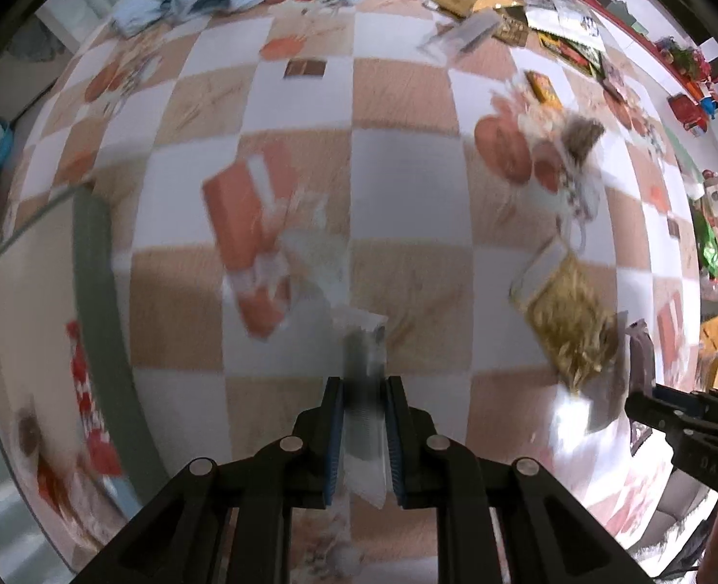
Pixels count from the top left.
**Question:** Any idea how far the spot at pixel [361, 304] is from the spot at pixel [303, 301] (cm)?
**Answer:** About 2.8 centimeters.

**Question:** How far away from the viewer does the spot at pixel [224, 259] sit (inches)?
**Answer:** Maybe 5.6 inches.

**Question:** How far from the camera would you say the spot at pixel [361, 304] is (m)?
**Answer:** Somewhere near 0.145 meters.

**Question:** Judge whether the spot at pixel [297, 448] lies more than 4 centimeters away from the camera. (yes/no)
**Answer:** Yes

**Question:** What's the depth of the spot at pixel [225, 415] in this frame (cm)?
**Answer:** Estimated at 13.7 centimeters.

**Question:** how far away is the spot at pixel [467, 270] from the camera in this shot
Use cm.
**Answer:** The spot at pixel [467, 270] sits about 15.0 centimeters away.

